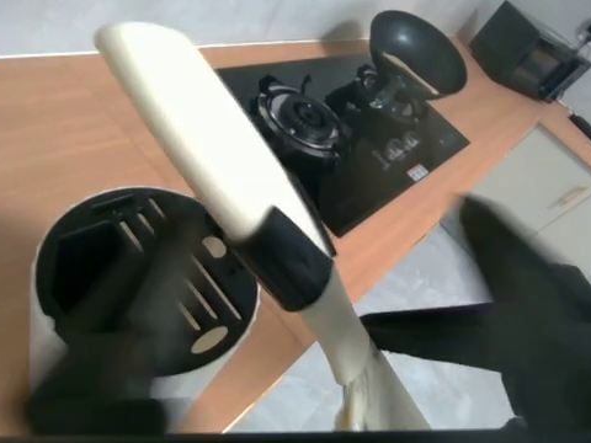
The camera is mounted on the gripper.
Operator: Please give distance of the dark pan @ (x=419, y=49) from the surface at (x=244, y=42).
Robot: 477 mm.
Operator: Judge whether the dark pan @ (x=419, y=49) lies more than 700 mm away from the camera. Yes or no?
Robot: Yes.
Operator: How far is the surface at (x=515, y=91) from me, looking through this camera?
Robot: 1602 mm.
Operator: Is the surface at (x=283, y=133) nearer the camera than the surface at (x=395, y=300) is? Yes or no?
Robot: Yes.
